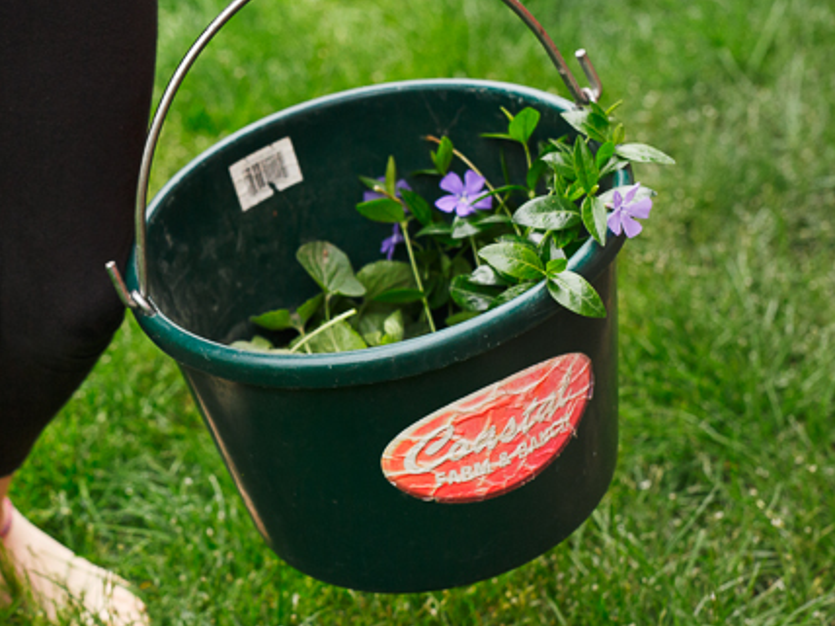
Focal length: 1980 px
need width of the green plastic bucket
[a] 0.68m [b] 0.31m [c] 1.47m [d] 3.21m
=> [b]
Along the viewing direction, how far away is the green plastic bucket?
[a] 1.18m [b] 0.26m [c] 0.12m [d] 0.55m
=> [a]
